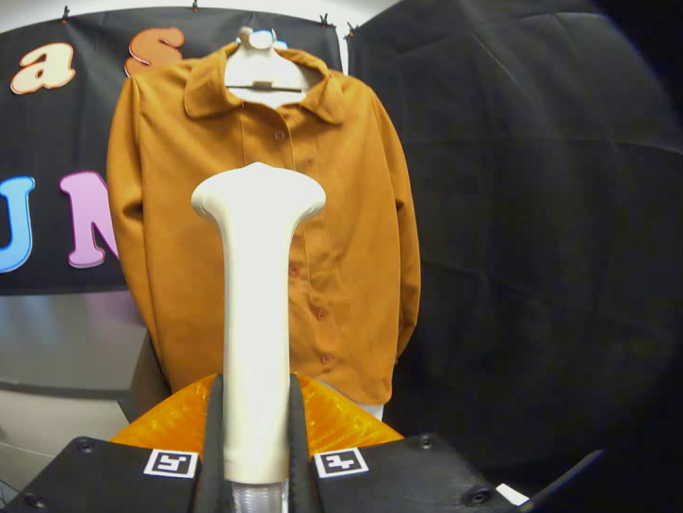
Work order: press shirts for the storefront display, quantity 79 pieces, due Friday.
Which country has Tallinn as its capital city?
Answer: Estonia
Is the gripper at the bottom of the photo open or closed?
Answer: Closed around an object
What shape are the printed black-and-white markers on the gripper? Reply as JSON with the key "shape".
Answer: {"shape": "square"}
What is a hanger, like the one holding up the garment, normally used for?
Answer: It is used to hang clothes up so they keep their shape and don't crease.
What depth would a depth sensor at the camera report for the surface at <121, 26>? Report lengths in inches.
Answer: Around 21.1 inches.
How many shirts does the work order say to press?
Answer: The work order says to press 79 pieces.
